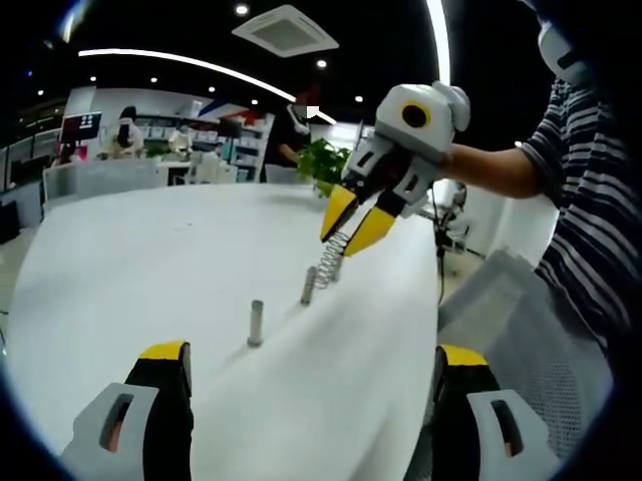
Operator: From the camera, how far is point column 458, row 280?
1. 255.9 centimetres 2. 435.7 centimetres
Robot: 1
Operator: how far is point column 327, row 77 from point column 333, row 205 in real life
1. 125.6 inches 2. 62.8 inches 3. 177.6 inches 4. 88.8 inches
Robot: 3
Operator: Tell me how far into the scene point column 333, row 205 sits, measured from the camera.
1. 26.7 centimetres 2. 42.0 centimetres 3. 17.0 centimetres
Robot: 3
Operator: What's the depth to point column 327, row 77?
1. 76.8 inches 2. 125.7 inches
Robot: 2
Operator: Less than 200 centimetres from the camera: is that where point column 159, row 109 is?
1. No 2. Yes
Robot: 1
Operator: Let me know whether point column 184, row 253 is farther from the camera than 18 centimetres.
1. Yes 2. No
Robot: 1
